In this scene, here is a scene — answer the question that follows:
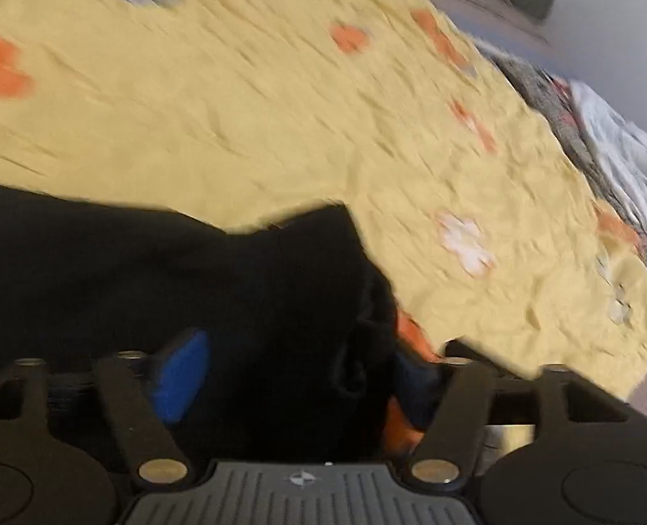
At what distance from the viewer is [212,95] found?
0.320m

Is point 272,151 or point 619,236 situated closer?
point 272,151

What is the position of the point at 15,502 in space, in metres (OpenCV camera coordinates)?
(-0.043, 0.036, 0.049)

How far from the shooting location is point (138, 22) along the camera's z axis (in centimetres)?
32.5

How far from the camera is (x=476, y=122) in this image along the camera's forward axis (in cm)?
57.4

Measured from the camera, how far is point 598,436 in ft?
0.214

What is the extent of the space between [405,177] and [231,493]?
34.7 cm

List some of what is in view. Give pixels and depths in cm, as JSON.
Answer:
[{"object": "yellow flowered bedspread", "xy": [244, 61], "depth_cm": 36.3}, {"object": "black pants", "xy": [58, 272], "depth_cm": 15.4}]

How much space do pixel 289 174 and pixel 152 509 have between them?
27.6 centimetres

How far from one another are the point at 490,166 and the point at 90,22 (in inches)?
16.49

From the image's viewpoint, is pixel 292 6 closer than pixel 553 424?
No

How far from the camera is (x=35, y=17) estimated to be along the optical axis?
0.885 feet

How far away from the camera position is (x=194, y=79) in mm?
320

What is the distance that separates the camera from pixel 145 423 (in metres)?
0.073

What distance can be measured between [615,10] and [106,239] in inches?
89.10

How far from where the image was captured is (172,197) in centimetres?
25.5

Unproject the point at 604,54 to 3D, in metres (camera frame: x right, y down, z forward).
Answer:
(1.285, -0.905, 1.655)

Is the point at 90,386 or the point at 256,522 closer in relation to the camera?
the point at 256,522
